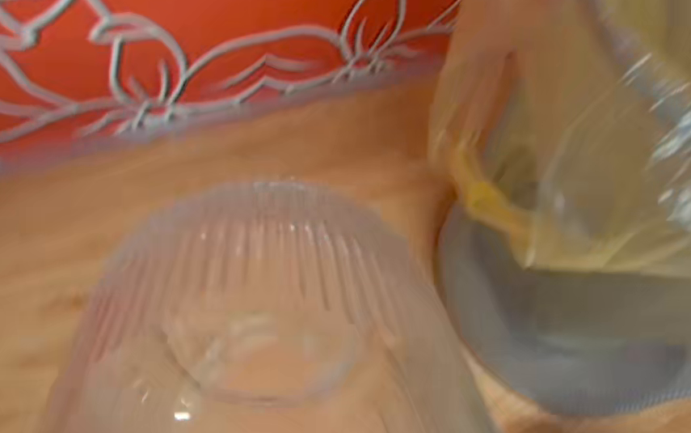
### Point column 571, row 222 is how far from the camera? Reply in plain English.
Relative to the camera, point column 571, row 222 sits at a depth of 26.6 cm.

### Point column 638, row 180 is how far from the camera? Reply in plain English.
Relative to the camera, point column 638, row 180 sits at a depth of 23.9 cm.

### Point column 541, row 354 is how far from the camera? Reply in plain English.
Relative to the camera, point column 541, row 354 sits at a depth of 46.9 cm.

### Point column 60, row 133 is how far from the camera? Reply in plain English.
Relative to the camera, point column 60, row 133 sits at a depth of 45.0 cm.

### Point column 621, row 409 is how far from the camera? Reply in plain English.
Relative to the camera, point column 621, row 409 sits at a depth of 46.8 cm.

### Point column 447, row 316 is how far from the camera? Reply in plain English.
Relative to the camera, point column 447, row 316 sits at a depth of 46.7 cm.

